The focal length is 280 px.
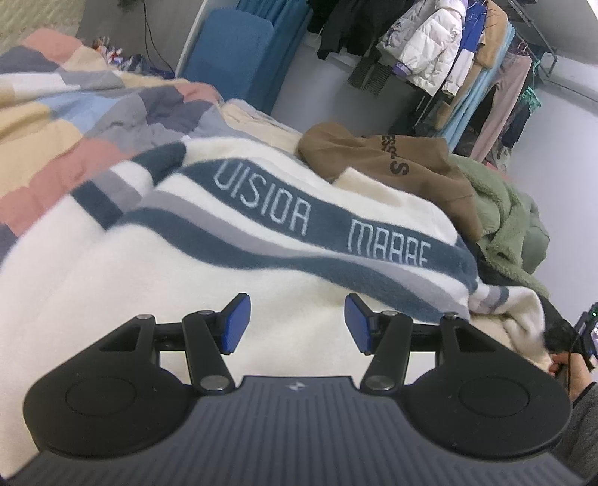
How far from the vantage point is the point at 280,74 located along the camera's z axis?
86.19 inches

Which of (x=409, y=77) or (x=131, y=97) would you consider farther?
(x=409, y=77)

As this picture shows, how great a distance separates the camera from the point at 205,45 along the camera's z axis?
1.285 metres

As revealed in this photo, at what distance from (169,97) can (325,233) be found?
55.8cm

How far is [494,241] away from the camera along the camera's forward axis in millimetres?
634

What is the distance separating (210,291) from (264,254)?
0.082 m

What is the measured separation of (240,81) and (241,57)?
0.151m

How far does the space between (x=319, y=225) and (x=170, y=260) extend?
0.697 feet

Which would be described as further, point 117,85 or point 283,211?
point 117,85

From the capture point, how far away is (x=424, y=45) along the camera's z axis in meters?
1.136

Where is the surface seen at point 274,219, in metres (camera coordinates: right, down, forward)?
(-0.032, -0.023, 0.350)

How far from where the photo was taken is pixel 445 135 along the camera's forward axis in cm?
153.0

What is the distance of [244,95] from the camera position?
57.87 inches

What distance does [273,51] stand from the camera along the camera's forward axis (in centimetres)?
200.5

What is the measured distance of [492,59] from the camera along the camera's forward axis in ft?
3.867

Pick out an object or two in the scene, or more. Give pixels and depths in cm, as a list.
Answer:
- large cream fleece sweater (157,261): 22.4 cm
- brown hoodie (388,157): 58.8 cm
- patchwork quilt (75,119): 37.2 cm
- clothes rack (448,56): 111.7 cm
- green fleece jacket (504,213): 65.7 cm

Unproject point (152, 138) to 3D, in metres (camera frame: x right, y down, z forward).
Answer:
(-0.296, -0.199, 0.485)

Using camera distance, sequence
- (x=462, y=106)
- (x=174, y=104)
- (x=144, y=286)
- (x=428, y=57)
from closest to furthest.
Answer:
(x=144, y=286) → (x=174, y=104) → (x=428, y=57) → (x=462, y=106)
